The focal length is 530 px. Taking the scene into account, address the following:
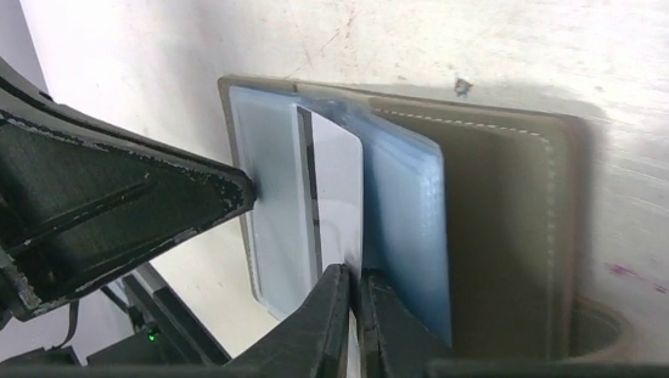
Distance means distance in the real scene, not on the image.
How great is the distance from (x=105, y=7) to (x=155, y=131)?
0.078 m

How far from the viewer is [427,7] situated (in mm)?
125

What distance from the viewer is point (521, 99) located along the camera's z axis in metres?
0.112

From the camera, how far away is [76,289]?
0.182m

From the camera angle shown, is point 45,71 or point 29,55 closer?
point 45,71

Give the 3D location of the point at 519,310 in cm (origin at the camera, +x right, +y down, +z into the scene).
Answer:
(4.6, 3.0, 12.6)

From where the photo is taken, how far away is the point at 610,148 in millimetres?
99

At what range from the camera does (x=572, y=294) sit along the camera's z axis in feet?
0.380

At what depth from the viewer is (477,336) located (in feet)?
0.463

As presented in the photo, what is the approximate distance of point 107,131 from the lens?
19.0cm

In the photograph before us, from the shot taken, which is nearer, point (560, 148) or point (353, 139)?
point (560, 148)

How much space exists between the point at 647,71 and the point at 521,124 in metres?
0.028

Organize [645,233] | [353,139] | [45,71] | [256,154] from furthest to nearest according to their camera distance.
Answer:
[45,71] > [256,154] > [353,139] > [645,233]

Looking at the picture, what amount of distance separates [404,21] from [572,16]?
4.5 centimetres

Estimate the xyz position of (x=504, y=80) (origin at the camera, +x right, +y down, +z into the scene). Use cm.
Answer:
(3.7, -2.3, 11.4)

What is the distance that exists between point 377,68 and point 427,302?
0.064 metres

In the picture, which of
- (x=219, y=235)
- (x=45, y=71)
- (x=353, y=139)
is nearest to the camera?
(x=353, y=139)

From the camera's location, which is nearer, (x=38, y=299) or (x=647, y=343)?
(x=647, y=343)

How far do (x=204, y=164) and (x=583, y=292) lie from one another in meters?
0.137

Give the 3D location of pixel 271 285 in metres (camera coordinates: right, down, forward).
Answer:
(-0.026, 0.041, 0.227)

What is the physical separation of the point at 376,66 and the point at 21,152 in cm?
11.8

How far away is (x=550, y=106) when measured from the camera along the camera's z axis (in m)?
0.106

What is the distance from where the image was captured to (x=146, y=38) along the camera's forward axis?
282 mm
